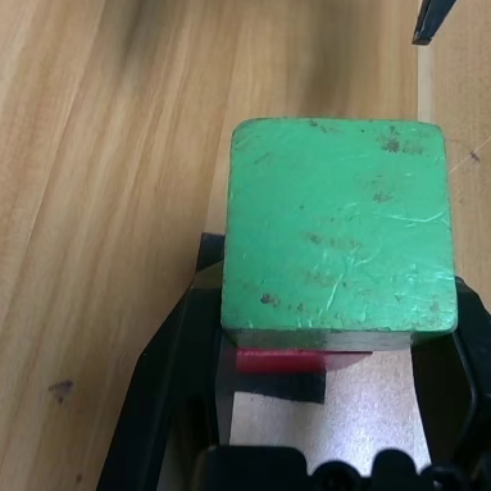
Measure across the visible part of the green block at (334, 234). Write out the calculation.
Real size ≈ 4.0 cm
Endpoints: (229, 232), (450, 237)
Size in the image = √((450 − 229)² + (237 − 232)²) = 221 px
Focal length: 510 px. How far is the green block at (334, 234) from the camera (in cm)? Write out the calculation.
Depth = focal length × real size ÷ size in the image = 510 × 4.0 ÷ 221 = 9.2 cm
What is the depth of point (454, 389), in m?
0.088
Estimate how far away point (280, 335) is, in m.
0.091
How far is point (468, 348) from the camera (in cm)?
8.8
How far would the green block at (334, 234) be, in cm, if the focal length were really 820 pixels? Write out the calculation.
Depth = focal length × real size ÷ size in the image = 820 × 4.0 ÷ 221 = 14.8 cm
